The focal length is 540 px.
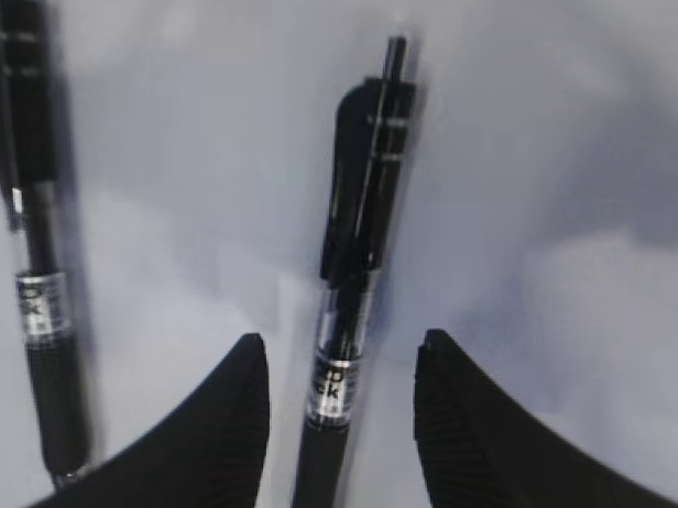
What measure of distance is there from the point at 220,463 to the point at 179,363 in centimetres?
7.3

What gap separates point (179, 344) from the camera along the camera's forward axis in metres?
0.146

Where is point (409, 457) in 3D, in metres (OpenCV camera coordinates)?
(0.019, 0.054, 0.145)

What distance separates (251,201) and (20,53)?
0.200 ft

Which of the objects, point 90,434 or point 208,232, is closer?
point 208,232

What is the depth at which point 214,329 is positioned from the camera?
0.143m

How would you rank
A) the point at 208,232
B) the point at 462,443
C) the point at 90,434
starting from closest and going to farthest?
the point at 462,443 < the point at 208,232 < the point at 90,434

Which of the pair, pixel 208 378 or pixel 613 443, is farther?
pixel 613 443

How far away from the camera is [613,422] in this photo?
134 mm

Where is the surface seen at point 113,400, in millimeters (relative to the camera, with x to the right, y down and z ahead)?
(-63, 41, 154)

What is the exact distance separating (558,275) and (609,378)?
0.029 m

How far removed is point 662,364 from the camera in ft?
0.420

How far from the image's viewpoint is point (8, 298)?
5.89 inches

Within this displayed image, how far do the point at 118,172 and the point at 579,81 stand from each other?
10.9 cm

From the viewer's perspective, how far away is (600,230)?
0.121 meters

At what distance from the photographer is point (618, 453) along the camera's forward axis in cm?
13.6

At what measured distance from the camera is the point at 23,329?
0.140 metres

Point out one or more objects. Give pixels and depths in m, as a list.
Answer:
- black pen (359, 276): 0.123 m
